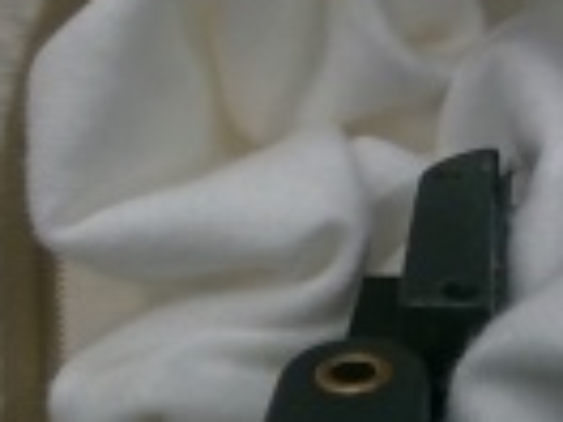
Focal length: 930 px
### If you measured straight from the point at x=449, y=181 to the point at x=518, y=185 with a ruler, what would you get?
0.007 metres

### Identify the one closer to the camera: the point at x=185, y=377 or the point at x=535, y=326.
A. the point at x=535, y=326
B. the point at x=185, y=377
A

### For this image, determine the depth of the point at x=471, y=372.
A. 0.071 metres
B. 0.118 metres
A

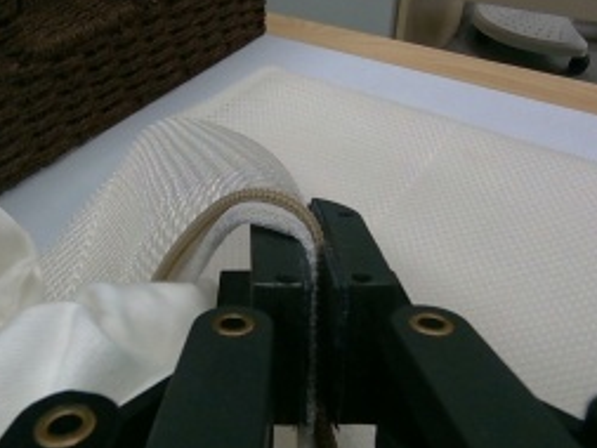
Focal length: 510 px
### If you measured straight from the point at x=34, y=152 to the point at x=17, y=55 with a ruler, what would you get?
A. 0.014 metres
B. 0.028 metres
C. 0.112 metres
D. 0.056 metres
D

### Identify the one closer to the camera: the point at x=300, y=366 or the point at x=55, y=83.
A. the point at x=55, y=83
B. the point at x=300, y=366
B

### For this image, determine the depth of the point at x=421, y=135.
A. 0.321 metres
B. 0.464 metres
A

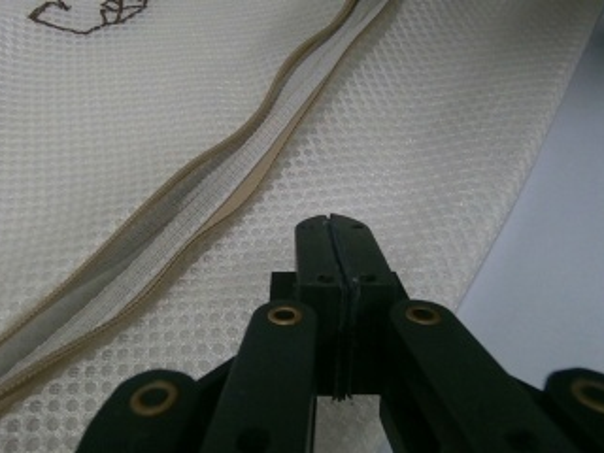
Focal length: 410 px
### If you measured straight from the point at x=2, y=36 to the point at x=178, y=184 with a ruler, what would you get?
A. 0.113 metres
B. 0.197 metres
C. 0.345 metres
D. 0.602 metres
A

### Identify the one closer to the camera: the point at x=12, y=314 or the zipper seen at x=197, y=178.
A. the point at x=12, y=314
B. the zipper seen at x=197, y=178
A

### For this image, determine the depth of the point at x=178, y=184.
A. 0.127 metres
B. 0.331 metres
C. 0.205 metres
A

